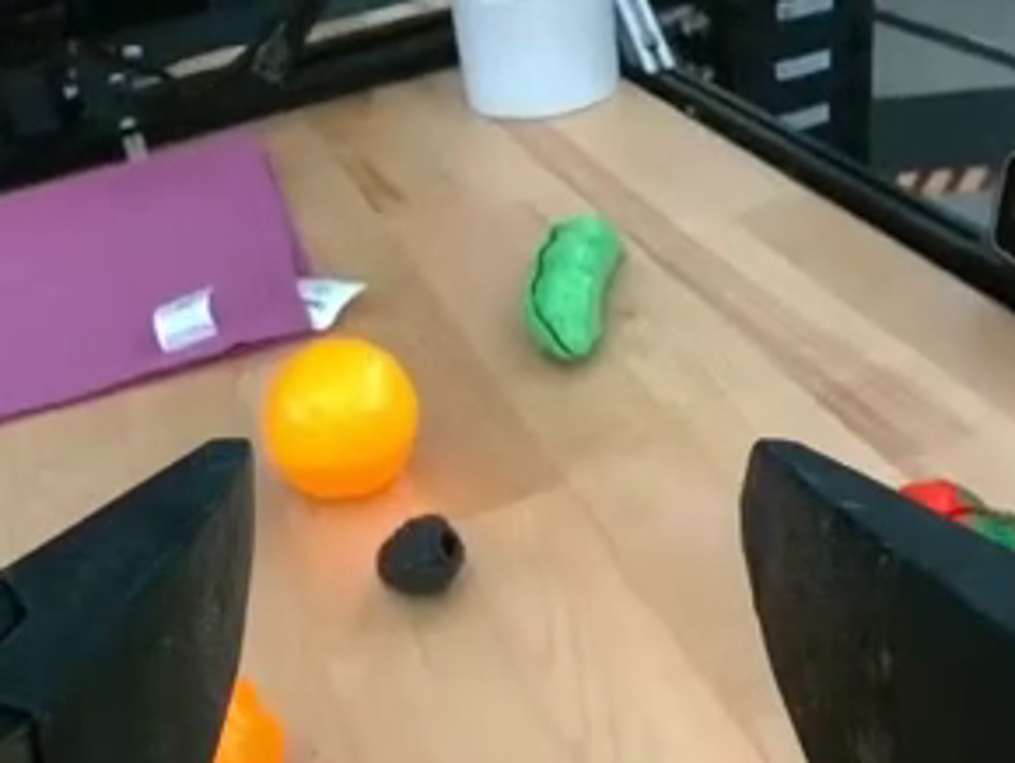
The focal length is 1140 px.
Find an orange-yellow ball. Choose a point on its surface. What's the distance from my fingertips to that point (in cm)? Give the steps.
Where the fingertips would meet: at (511, 493), depth: about 11.0 cm
Orange-yellow ball: at (344, 400), depth: about 37.6 cm
Ahead = object depth - fingertip depth = 37.6 - 11.0 = 26.6 cm
Right of the fingertips: about -3.1 cm
Down from the fingertips: about 1.6 cm
Straight-line distance = sqrt(ahead^2 + right^2 + down^2) = sqrt(26.6^2 + (-3.1)^2 + 1.6^2) = 26.8 cm
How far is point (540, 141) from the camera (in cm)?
64.1
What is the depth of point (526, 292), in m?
0.456
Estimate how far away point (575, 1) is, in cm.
64.7
